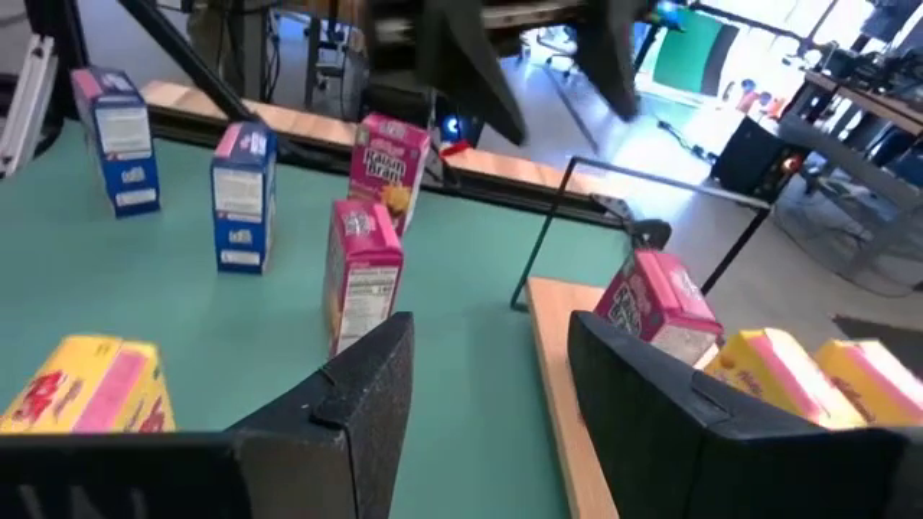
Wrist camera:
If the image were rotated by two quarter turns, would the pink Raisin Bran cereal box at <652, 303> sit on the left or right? left
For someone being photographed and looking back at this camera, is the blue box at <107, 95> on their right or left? right
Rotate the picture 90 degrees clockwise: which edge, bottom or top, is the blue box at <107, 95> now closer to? top
